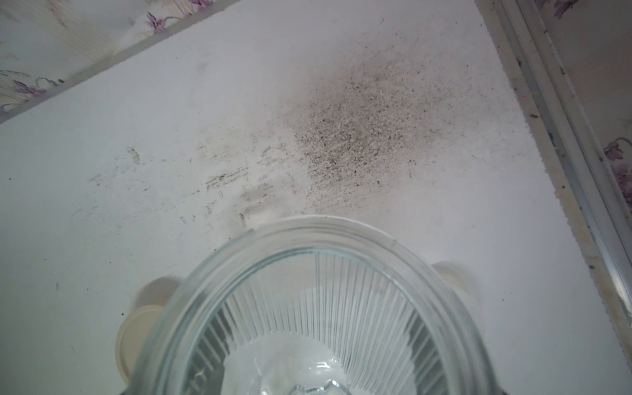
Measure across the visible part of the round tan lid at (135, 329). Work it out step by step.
Actual span ≈ 6.1 cm
Opposite edges: (118, 369), (146, 305)
Apparent span = √((146 − 118)² + (369 − 305)²) = 70 px
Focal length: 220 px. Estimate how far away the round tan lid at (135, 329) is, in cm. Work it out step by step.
Depth = focal length × actual span / apparent span = 220 × 6.1 / 70 = 19.2 cm
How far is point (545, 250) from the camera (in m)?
0.181
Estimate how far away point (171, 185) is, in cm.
22.5
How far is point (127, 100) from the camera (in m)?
0.236
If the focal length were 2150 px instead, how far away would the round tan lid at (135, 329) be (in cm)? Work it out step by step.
Depth = focal length × actual span / apparent span = 2150 × 6.1 / 70 = 187.4 cm
